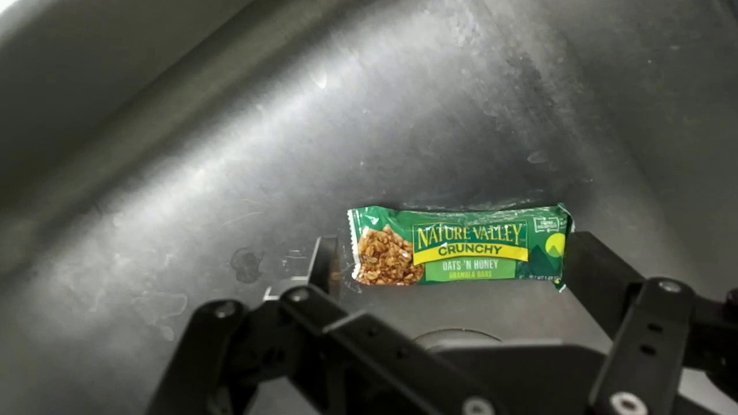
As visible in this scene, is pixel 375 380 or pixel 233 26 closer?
pixel 375 380

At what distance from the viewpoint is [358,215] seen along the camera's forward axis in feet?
0.83

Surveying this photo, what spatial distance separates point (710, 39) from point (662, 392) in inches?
4.98

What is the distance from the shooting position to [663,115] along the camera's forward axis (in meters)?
0.18

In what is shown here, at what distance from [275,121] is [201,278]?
0.377ft

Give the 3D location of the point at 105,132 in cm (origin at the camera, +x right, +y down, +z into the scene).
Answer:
(-15.6, -4.1, 24.6)

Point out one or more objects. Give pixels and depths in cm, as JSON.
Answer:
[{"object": "packet", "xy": [461, 248], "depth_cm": 24.6}]

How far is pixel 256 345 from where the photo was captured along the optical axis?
103 mm

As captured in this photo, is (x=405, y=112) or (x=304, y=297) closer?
(x=304, y=297)

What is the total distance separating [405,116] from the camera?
25.2 cm

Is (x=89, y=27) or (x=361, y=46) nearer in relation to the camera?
(x=89, y=27)

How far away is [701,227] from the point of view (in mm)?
210

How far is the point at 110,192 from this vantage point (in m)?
0.26

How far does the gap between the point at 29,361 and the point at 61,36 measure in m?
0.25

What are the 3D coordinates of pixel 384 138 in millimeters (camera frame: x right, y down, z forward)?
(7, -39, 256)

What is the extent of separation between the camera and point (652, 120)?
0.638 feet

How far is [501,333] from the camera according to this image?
28.6 centimetres

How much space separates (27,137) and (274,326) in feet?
0.57
